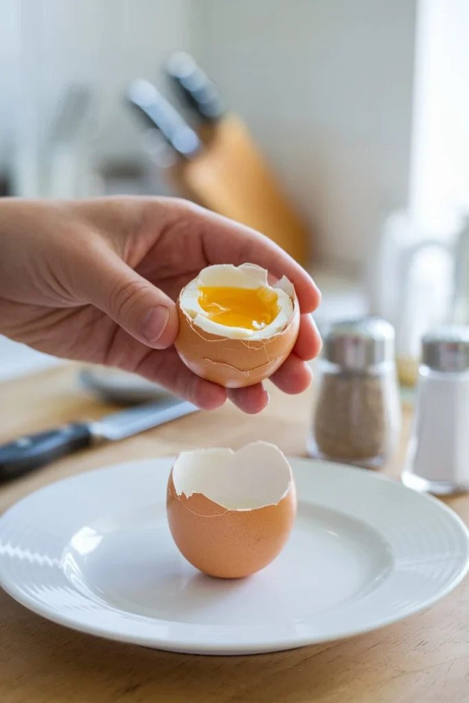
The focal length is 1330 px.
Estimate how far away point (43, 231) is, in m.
0.663
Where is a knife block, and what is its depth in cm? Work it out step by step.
Pixel: (242, 187)
Edge pixels: (202, 138), (308, 253)
Size in the image = sqrt((308 - 202)^2 + (253 - 138)^2) = 156 px
True size ≈ 14.2 cm
Depth = focal length * true size / size in the image = 1330 * 14.2 / 156 = 121.1 cm
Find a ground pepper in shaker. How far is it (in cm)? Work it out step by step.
Pixel: (357, 395)
Edge pixels: (351, 463), (364, 318)
Size in the image = sqrt((364 - 351)^2 + (463 - 318)^2) = 146 px
True size ≈ 8.3 cm
Depth = focal length * true size / size in the image = 1330 * 8.3 / 146 = 75.6 cm
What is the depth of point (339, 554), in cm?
63.1
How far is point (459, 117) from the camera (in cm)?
117.3
